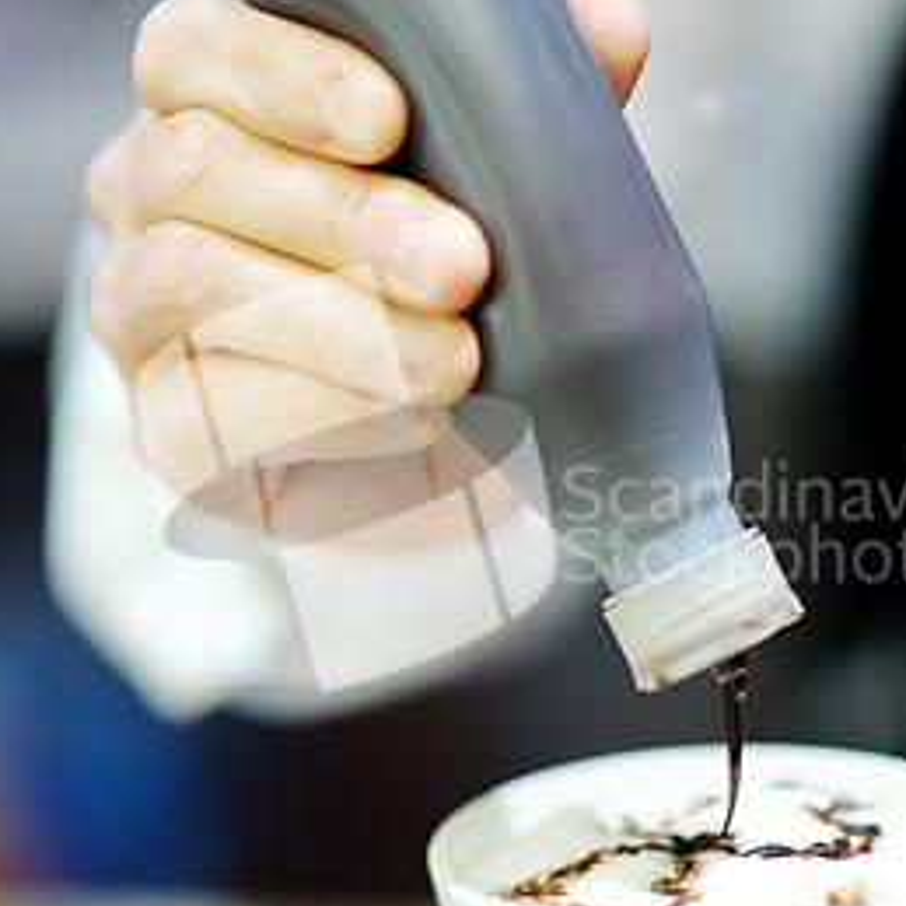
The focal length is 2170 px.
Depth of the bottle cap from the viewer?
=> 41.4 centimeters
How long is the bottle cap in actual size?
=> 3.4 centimeters
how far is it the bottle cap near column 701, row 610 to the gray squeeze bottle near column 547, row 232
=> 7.7 centimeters
